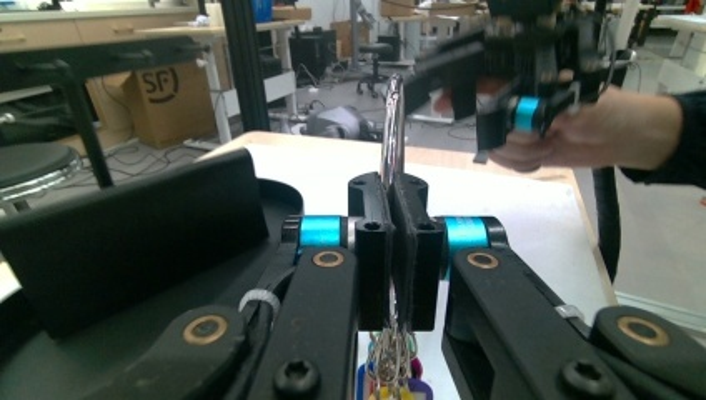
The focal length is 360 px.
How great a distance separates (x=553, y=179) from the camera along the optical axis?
0.506 metres

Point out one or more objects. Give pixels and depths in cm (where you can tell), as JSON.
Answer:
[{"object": "keys", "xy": [392, 369], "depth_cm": 10.1}, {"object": "ring", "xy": [395, 125]}]

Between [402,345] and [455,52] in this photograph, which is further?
[455,52]

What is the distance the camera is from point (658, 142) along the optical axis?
27.2 centimetres

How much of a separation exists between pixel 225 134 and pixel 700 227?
7.851ft

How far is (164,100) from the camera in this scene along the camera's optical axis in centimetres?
227.9

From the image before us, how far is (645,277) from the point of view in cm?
125.1

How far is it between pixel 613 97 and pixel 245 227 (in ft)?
1.059

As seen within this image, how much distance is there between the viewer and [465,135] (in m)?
2.399

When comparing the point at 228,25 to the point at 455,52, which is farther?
the point at 228,25

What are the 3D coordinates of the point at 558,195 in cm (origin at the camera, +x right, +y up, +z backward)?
(25.0, 0.5, -43.8)

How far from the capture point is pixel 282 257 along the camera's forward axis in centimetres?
8.4

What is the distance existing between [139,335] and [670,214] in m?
2.037

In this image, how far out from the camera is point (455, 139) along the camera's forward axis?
2.349 metres

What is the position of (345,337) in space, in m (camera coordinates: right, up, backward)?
(-0.001, -0.020, -0.053)

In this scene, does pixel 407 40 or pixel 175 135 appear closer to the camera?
pixel 175 135

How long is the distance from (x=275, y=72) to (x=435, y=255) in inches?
106.69

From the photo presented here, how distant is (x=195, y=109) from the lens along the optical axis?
2.447 metres
